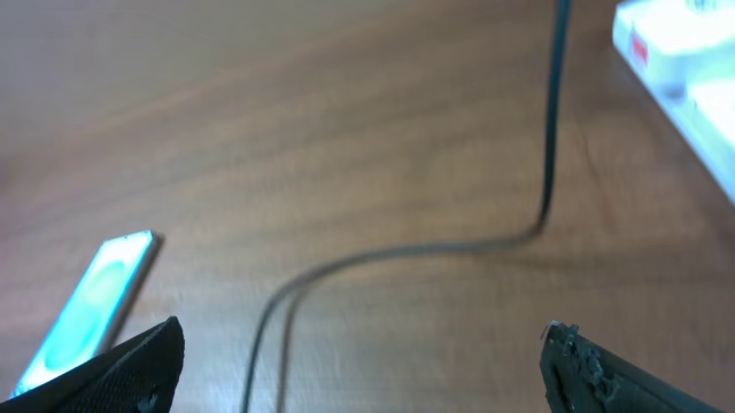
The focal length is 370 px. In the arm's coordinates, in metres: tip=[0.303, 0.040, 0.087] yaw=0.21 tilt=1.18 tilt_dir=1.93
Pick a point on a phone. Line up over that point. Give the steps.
Phone: pixel (80, 337)
Spot straight below the gripper: below the picture
Gap right in the picture ≈ -0.261 m
Gap up in the picture ≈ 0.071 m
Picture right, in the arm's axes = (cos(yaw), sin(yaw)) = (cos(0.21), sin(0.21)) = (0.978, 0.208)
Picture up, in the arm's axes = (-sin(yaw), cos(yaw)) = (-0.208, 0.978)
Move = gap right × picture right + gap up × picture up = -0.261 × (0.978, 0.208) + 0.071 × (-0.208, 0.978) = (-0.270, 0.015) m
Target = tip + move = (0.303, 0.040) + (-0.270, 0.015) = (0.033, 0.055) m
Distance to move = √((-0.270)² + 0.015²) = 0.270 m
Lined up before moving (within 0.02 m)? 0.270 ≥ 0.02, so no
